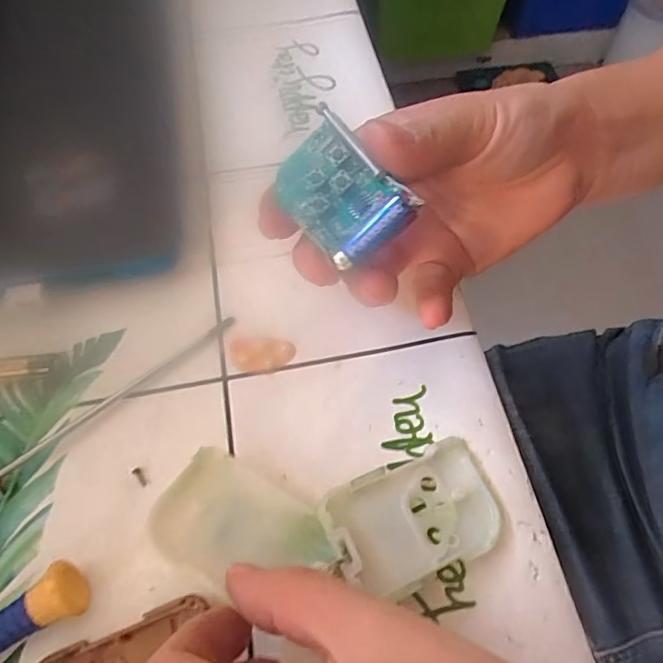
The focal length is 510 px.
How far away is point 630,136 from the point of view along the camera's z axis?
21.2 cm

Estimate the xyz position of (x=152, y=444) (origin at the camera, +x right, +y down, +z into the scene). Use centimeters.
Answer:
(-6.7, 4.2, 19.1)

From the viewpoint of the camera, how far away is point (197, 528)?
0.163 m

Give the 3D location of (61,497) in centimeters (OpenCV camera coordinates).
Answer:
(-9.5, 5.9, 18.3)

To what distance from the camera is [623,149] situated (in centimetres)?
21.2

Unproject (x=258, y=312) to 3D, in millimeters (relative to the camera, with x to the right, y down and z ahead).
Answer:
(-31, -8, 219)

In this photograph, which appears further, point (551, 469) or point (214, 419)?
point (551, 469)

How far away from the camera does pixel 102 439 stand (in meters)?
0.193

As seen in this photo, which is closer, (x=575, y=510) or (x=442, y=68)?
(x=575, y=510)

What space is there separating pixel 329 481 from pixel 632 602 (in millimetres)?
251

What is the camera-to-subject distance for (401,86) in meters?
1.364

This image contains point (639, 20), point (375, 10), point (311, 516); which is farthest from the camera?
point (639, 20)

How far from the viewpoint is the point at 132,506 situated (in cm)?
18.1

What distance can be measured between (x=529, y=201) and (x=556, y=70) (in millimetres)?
1489

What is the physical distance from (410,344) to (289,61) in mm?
195

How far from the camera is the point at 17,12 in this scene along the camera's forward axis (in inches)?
22.25

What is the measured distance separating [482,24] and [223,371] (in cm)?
136.1

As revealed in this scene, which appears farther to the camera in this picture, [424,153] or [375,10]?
[375,10]

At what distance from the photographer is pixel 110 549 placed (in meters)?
0.175

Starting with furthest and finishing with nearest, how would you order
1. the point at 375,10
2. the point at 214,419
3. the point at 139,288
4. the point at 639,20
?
the point at 639,20 → the point at 375,10 → the point at 139,288 → the point at 214,419

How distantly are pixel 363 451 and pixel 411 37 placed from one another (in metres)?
1.273

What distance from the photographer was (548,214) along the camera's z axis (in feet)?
0.669

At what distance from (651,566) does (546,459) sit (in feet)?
0.273
